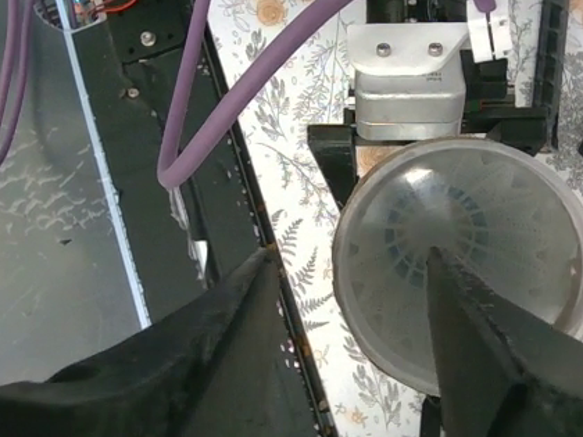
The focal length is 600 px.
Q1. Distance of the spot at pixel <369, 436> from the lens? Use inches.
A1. The spot at pixel <369, 436> sits 21.0 inches from the camera.

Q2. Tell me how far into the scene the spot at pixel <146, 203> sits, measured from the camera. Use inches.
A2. The spot at pixel <146, 203> appears at a camera distance of 22.9 inches.

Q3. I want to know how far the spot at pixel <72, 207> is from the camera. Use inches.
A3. The spot at pixel <72, 207> has a depth from the camera of 23.4 inches.

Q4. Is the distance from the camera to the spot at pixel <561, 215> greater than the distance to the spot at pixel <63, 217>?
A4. No

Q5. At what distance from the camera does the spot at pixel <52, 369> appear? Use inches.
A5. The camera sees the spot at pixel <52, 369> at a depth of 23.1 inches.

